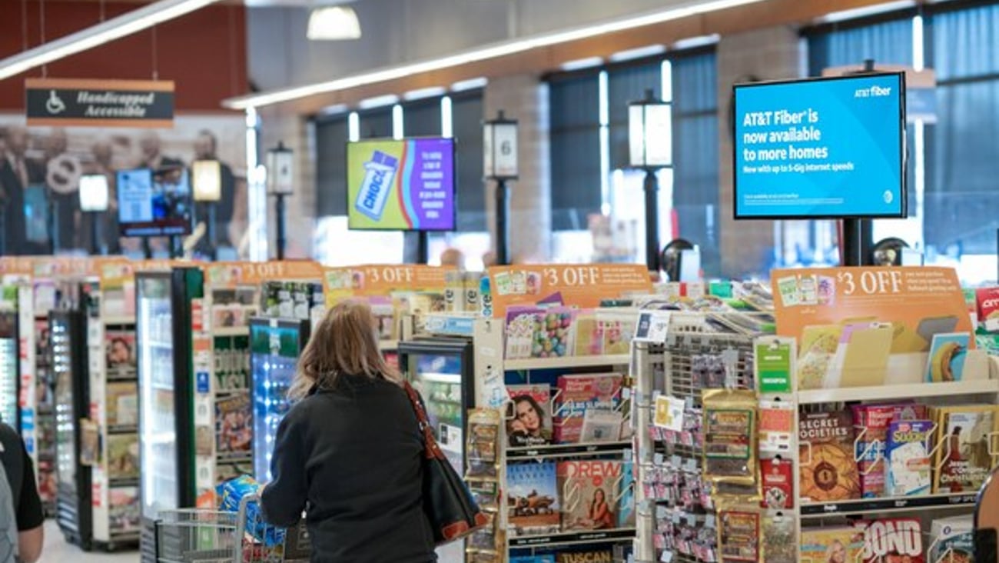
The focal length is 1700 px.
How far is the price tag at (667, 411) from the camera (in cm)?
577.7
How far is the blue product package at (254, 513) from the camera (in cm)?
568.0
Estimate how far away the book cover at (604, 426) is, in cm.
707.0
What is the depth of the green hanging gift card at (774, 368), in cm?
535.9
